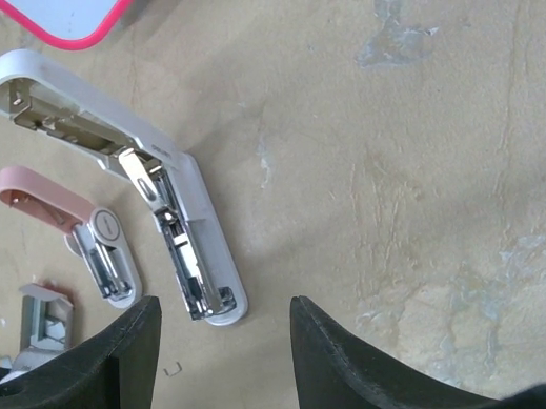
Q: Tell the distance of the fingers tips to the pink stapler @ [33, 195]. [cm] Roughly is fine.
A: 16 cm
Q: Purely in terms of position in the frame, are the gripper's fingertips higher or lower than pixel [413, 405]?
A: higher
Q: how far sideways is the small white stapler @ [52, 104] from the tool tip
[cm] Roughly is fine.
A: 7 cm to the left
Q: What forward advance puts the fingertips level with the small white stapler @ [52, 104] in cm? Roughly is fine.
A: 9 cm
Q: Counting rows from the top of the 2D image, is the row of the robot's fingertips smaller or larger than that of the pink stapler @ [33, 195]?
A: larger
